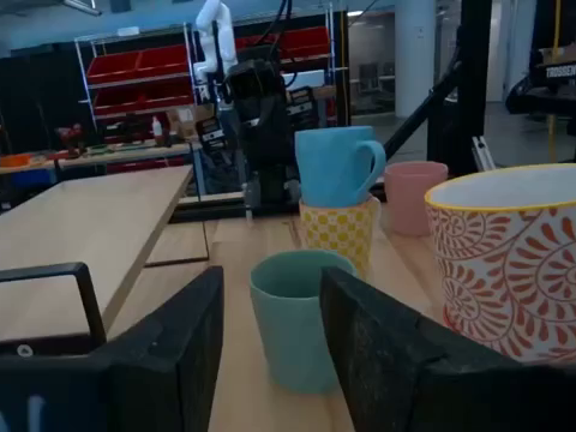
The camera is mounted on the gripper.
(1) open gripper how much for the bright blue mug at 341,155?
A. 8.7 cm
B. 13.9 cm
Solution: A. 8.7 cm
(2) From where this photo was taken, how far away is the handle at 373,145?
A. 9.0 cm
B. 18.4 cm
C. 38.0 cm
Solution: C. 38.0 cm
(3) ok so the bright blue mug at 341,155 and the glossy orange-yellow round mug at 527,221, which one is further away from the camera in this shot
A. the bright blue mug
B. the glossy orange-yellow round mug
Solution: A. the bright blue mug
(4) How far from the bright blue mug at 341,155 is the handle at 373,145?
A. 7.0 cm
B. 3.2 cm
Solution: B. 3.2 cm
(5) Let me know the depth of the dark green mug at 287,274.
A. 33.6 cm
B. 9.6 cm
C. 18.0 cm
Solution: A. 33.6 cm
